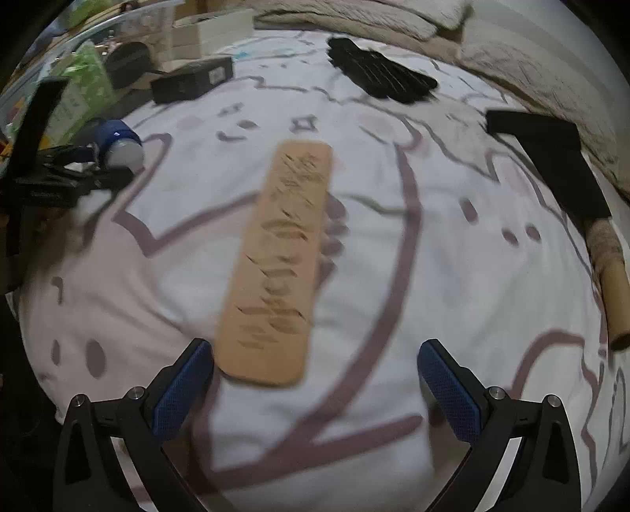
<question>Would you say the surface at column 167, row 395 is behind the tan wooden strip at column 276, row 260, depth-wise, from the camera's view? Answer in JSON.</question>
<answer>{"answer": false}</answer>
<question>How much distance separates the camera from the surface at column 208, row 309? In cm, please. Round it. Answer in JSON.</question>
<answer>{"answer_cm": 12}</answer>
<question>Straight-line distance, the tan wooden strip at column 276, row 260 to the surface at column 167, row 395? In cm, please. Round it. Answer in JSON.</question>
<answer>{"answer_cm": 9}</answer>
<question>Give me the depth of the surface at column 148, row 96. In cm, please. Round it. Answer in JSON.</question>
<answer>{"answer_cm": 27}</answer>
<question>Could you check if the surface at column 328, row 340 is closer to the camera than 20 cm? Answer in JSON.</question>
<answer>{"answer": true}</answer>
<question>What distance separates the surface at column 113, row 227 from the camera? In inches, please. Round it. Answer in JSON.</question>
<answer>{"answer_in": 5}</answer>
